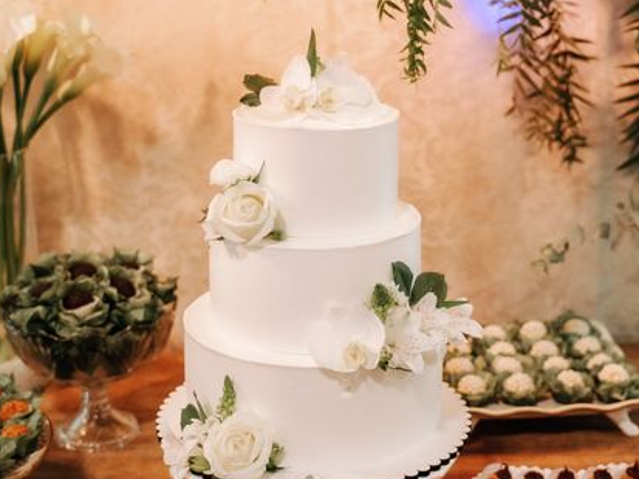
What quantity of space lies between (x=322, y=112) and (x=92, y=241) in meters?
0.83

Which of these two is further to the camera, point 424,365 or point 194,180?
point 194,180

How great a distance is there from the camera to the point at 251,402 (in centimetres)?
136

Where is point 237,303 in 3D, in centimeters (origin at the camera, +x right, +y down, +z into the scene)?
(-10, 8, 138)

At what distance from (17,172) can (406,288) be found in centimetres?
78

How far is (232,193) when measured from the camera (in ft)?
4.32

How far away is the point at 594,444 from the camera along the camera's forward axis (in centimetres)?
170

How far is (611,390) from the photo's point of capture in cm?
171

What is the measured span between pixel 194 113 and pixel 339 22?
31cm

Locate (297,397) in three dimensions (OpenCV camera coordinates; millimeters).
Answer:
(-26, 190, 1332)

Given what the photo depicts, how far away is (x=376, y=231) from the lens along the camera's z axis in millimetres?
1372

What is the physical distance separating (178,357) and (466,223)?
584 millimetres

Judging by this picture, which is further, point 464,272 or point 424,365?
point 464,272

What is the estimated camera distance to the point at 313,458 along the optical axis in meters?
1.35

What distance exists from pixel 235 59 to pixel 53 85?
12.5 inches

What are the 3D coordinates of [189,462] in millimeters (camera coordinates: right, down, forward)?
(-157, 271, 1346)

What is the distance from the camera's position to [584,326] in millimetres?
1851

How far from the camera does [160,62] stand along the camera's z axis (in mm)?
1925

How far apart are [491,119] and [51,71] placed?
0.76 m

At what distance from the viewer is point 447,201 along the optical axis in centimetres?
199

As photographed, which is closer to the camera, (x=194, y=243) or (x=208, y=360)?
(x=208, y=360)
